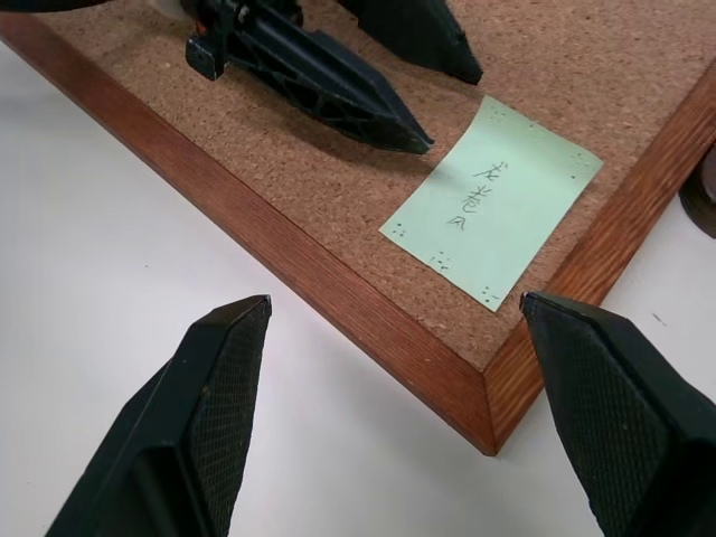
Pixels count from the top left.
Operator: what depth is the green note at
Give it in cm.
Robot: 16.5
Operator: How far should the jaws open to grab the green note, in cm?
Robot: 4.9
